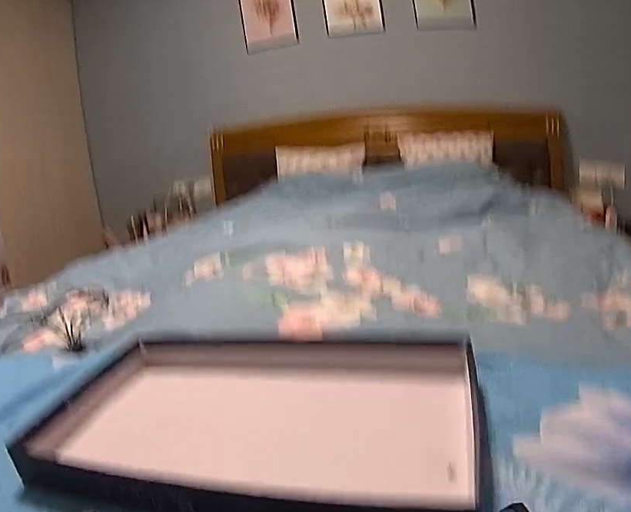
Operator: Not the pixel distance, the real one: how far is pixel x=582, y=67 from pixel x=465, y=28? Reply in plain English.
Robot: They're about 2.0 ft apart.
Operator: From the camera, how far is pixel x=27, y=166? Reply in plain English.
Robot: The depth is 7.8 ft.
Operator: Looking at this photo, what's the depth of pixel x=427, y=11? Reply in plain English.
Robot: Estimated at 7.0 ft.
Operator: Identify the one closer to the camera: pixel x=465, y=28 or pixel x=244, y=320. Reply in plain English.
Robot: Pixel x=244, y=320, it seems.
Operator: what is distance of pixel x=360, y=123 to the camera
Reply in plain English.
Robot: Roughly 7.5 ft from the viewpoint.
Operator: Distance of pixel x=150, y=313 from the lens? Reply in plain English.
Robot: About 2.4 ft from the camera.
Operator: Taking depth into account, what's the distance between pixel x=244, y=320 and pixel x=27, y=166? Reply in plain English.
Robot: roughly 8.0 ft
